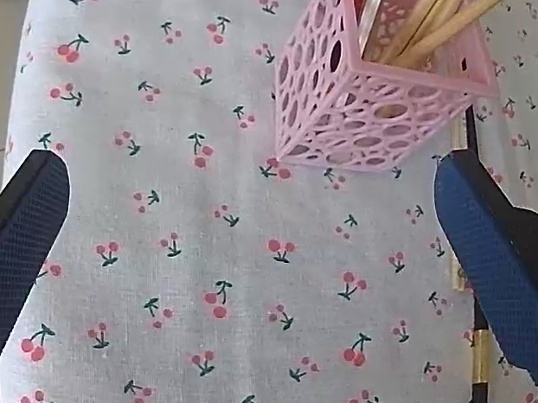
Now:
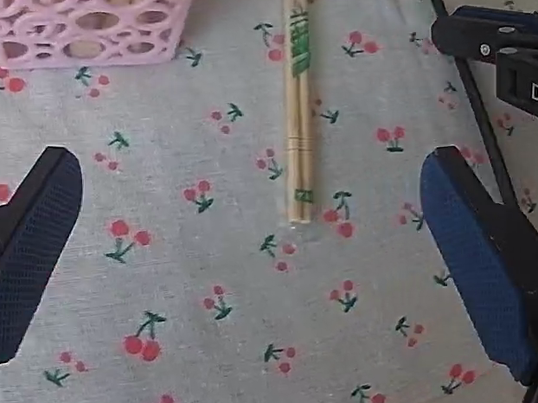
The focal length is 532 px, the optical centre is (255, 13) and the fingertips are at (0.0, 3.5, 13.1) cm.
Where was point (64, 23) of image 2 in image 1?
[345, 140]
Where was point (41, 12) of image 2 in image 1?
[342, 131]
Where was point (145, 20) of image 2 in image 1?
[394, 145]
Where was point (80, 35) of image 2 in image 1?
[348, 148]
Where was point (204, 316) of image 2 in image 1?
[392, 339]
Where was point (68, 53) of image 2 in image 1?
[328, 158]
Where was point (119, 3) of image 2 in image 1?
[390, 133]
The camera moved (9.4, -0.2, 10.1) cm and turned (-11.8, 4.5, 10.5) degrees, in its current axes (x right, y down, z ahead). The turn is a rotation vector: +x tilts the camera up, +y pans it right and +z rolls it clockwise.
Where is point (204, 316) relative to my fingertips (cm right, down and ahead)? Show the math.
Match in image 1: (392, 339)
Lens distortion: too large to triangulate
Depth ≈ 16.1 cm
Right of the camera ≈ -1.7 cm
Down from the camera ≈ 10.4 cm
Offset = (right, down, depth) − fingertips = (-1.7, 10.4, 16.1) − (0.0, 3.5, 13.1) = (-1.7, 6.9, 3.0) cm
Between the fingers? no
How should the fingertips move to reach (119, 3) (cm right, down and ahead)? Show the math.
Match in image 1: (390, 133)
Lens distortion: small
Corrected for the turn = (390, 133) rotated by (11.8, -4.5, -10.5) degrees = (353, -1)
Disparity in x = 353 − 119 = 234 px
Pixels from centre = 353 − 255 = 98 px
Depth = (focal length × move right − pixels from centre × move ahead) ÷ disparity = (532 × 9.4 − 98 × 10.1) ÷ 234 = (5000.8 − 989.8) ÷ 234 = 4011 ÷ 234 = 17.1 cm
Right of the camera ≈ -4.5 cm
Down from the camera ≈ -0.4 cm
Offset = (right, down, depth) − fingertips = (-4.5, -0.4, 17.1) − (0.0, 3.5, 13.1) = (-4.5, -3.9, 4.0) cm
Between the fingers? no
